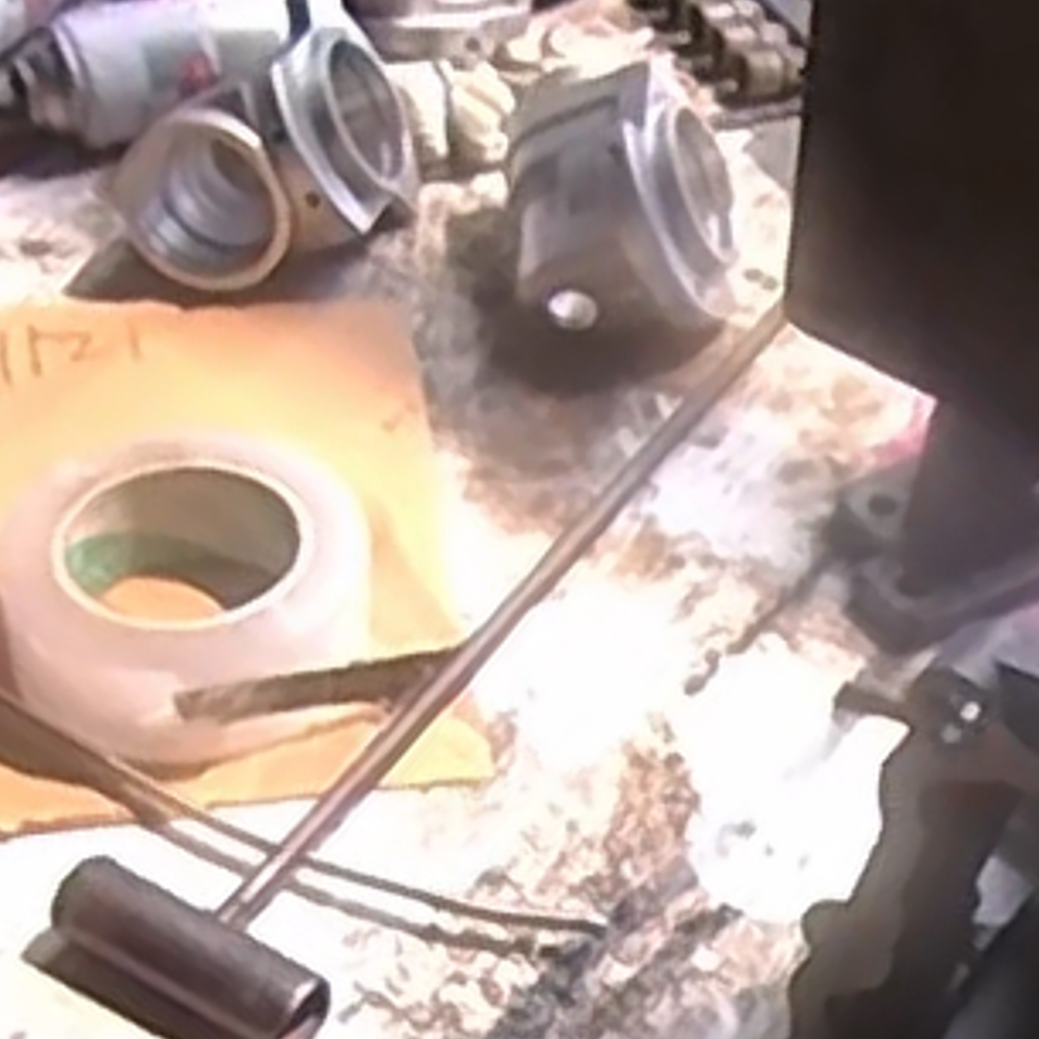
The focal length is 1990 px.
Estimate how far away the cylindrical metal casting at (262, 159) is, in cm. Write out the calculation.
Edges: (136, 258), (400, 92)
Real size ~ 13.2 cm
Apparent size = sqrt((400 - 136)**2 + (258 - 92)**2) = 312 px
Distance = focal length * real size / apparent size = 1990 * 13.2 / 312 = 84.2 cm
